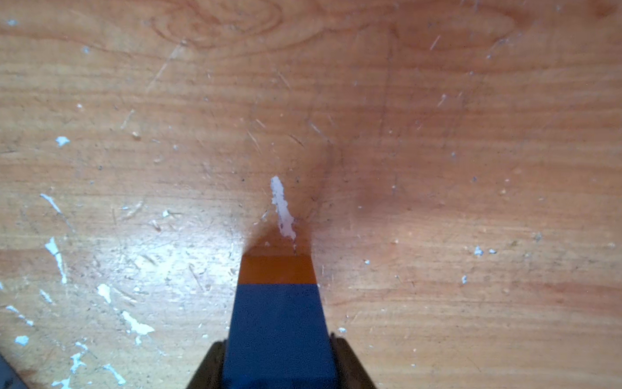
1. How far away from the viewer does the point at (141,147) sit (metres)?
0.109 metres.
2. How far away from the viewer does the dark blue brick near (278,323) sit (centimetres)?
9.6 centimetres.
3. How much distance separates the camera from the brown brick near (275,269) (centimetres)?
12.3 centimetres.
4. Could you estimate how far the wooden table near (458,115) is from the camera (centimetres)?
12.1 centimetres.
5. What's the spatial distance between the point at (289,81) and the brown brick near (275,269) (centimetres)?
7.0 centimetres.
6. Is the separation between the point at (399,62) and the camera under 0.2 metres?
Yes.
